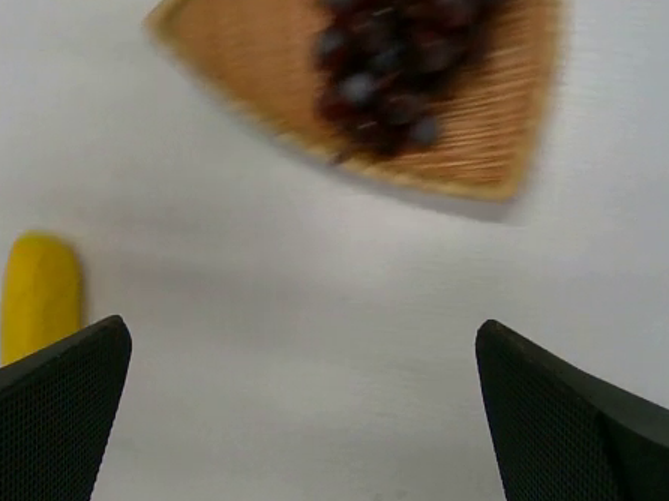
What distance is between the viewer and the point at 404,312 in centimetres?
36.1

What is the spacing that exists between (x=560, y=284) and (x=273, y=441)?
0.208m

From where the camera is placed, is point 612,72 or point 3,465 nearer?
point 3,465

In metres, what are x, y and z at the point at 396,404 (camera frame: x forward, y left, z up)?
(0.367, -0.039, -0.096)

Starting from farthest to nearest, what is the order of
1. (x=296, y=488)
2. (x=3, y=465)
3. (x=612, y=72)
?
(x=296, y=488) > (x=612, y=72) > (x=3, y=465)

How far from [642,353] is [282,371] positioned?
21.5 cm

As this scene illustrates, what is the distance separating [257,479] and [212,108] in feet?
0.816

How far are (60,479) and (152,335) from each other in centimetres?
30.4

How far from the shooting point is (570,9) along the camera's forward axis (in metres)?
0.325

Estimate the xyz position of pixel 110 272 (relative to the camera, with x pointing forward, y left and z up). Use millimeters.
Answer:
(409, 157, -15)

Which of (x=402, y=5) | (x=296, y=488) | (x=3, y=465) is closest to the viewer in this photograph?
(x=3, y=465)

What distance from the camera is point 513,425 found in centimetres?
12.0

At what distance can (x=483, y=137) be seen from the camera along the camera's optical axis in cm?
32.4

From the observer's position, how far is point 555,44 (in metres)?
0.323

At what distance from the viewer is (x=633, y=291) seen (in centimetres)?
32.9

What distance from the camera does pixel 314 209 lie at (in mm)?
370

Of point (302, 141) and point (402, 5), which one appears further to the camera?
point (302, 141)

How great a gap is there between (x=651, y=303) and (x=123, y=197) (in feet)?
1.105

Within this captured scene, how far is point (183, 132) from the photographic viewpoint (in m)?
0.387

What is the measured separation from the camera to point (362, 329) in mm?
369

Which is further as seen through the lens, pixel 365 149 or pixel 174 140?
pixel 174 140

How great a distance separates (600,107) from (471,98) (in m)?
0.072

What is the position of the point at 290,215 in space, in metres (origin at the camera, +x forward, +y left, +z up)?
(0.374, 0.028, 0.022)
